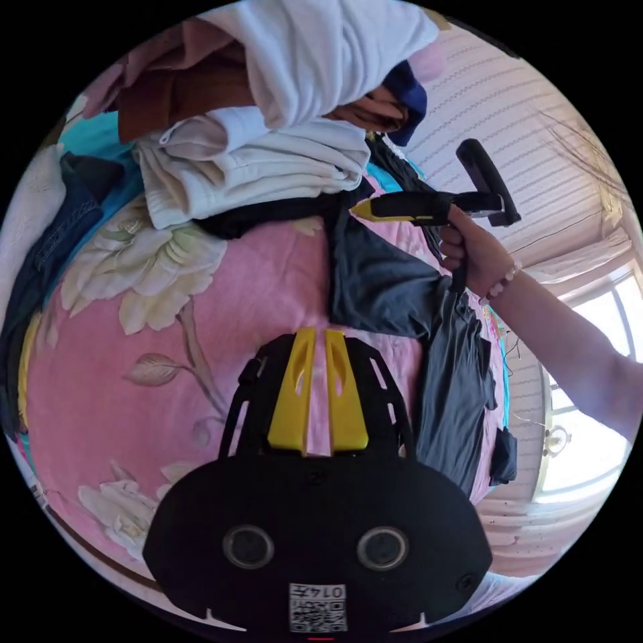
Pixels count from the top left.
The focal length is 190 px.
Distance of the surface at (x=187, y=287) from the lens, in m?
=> I'd say 0.131 metres.
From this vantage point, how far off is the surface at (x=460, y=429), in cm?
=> It's about 34.1 centimetres away.
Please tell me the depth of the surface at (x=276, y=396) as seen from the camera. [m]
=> The surface at (x=276, y=396) sits about 0.075 metres away.
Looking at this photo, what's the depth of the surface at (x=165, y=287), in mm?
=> It's roughly 120 millimetres from the lens.
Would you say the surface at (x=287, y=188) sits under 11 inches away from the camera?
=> yes
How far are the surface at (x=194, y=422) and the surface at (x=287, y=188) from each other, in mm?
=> They're about 234 millimetres apart.
